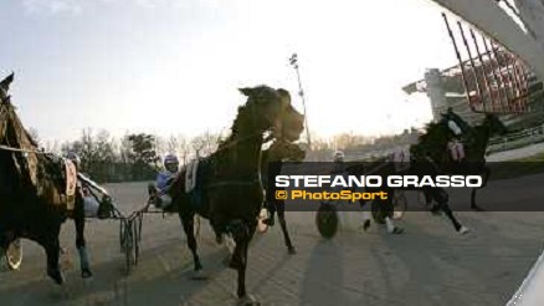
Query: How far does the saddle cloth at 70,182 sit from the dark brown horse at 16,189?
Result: Roughly 0.56m
